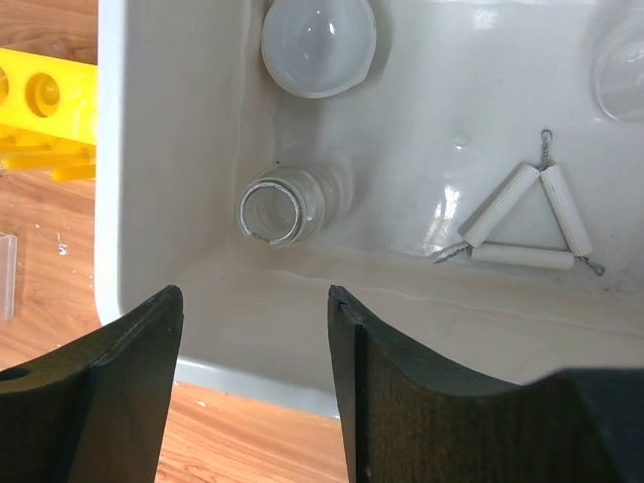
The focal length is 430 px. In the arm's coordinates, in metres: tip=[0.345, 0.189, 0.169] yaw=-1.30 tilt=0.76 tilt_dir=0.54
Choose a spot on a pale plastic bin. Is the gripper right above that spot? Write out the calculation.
Pale plastic bin: at (478, 79)
Where the gripper would land: (319, 237)
Error right in the image ≈ 0.092 m
Error up in the image ≈ 0.096 m
Image right, in the arm's axes = (cos(yaw), sin(yaw)) = (cos(-1.30), sin(-1.30)) = (0.267, -0.964)
Image up, in the arm's axes = (-sin(yaw), cos(yaw)) = (0.964, 0.267)
Move = error right · image right + error up · image up = 0.092 · (0.267, -0.964) + 0.096 · (0.964, 0.267) = (0.117, -0.063) m
Target = tip + move = (0.345, 0.189) + (0.117, -0.063) = (0.462, 0.126) m
Length of the move = √(0.117² + (-0.063)²) = 0.133 m
Lined up (within 0.02 m)? 0.133 ≥ 0.02, so no
